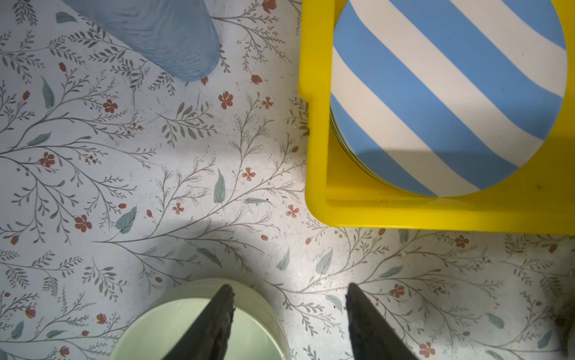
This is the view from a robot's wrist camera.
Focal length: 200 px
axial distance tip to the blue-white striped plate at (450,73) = 5.3 inches
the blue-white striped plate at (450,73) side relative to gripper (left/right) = right
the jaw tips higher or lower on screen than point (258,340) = higher
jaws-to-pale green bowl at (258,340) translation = 1.3 inches to the left / 6.7 inches down / 2.7 inches forward
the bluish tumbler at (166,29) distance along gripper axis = 4.3 inches
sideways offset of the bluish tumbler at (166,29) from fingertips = 3.2 inches to the left
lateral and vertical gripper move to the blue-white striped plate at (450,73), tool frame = 5.7 inches to the right / 3.4 inches up
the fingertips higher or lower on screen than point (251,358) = higher
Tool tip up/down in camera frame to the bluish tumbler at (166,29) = up
